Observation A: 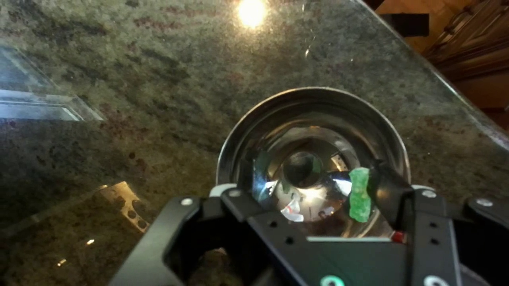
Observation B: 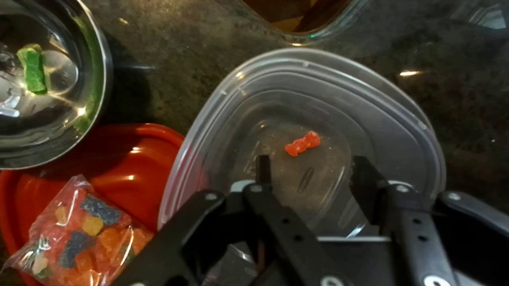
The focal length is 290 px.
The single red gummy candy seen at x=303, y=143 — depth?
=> 0.244 metres
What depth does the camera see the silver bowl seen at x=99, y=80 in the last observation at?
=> 0.177 metres
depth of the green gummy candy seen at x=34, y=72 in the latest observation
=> 0.212 metres
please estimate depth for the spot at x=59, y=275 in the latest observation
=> 0.211 metres
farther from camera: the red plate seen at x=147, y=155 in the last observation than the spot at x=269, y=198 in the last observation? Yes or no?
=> yes
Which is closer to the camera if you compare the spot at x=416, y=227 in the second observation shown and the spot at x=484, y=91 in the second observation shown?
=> the spot at x=416, y=227 in the second observation shown
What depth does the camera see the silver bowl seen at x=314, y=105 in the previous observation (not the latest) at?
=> 0.188 metres
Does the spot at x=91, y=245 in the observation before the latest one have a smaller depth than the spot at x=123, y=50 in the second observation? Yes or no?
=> no
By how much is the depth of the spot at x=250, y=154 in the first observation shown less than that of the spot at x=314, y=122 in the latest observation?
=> 0.046 metres
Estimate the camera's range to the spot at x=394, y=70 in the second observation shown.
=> 0.251 metres
